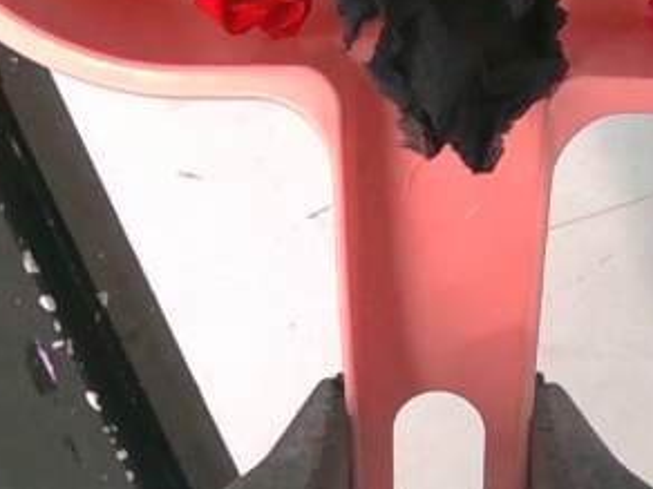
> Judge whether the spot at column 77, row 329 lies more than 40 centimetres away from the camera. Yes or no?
No.
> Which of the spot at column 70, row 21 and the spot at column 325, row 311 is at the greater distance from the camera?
It's the spot at column 325, row 311.
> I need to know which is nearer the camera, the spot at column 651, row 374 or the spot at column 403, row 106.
The spot at column 403, row 106.
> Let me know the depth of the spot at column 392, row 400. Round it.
Its depth is about 13 centimetres.
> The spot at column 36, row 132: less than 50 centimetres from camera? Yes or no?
Yes.
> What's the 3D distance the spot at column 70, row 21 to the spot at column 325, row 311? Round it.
About 19 centimetres.
